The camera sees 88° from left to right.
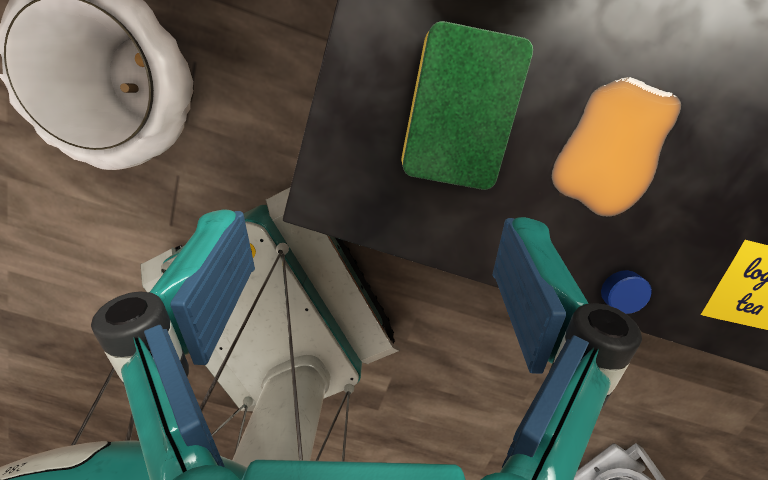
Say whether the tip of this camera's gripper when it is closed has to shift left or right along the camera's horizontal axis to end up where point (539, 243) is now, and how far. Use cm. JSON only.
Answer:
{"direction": "right", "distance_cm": 5.0}

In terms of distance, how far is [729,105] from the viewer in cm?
28.1

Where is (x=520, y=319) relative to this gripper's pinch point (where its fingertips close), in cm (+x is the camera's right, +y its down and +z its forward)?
(4.3, 2.0, -2.0)

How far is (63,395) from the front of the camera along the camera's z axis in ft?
4.482

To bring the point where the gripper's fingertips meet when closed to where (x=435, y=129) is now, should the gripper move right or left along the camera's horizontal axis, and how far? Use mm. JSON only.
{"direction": "right", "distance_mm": 37}

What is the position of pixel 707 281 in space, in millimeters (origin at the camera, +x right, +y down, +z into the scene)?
(266, 34, 329)

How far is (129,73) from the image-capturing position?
1001mm

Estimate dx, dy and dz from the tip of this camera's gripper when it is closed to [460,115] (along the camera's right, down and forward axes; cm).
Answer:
(5.2, -8.3, 11.9)

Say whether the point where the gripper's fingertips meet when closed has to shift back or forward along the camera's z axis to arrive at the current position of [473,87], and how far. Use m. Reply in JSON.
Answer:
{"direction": "forward", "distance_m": 0.113}

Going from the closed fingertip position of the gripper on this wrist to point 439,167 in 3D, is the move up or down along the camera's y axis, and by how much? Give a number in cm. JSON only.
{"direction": "up", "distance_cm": 5.2}

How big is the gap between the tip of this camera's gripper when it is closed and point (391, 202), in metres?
0.176

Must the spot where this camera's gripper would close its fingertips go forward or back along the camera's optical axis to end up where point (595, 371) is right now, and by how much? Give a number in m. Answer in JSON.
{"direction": "back", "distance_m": 0.047}

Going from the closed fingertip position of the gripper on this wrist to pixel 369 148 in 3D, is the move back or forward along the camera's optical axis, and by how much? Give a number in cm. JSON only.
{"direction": "forward", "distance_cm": 15.8}

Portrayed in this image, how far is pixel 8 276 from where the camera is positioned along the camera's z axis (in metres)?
1.209

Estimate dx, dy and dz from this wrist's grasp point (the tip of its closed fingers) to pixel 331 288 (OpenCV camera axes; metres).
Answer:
(-0.133, 0.122, 0.900)

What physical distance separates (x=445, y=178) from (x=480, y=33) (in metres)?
0.089

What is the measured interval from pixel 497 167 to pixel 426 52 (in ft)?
0.281

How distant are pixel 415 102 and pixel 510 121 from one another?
0.062m

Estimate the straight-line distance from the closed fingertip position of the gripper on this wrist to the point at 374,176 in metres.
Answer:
0.173

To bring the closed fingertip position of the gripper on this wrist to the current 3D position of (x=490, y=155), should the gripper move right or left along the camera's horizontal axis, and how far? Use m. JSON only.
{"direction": "right", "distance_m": 0.074}
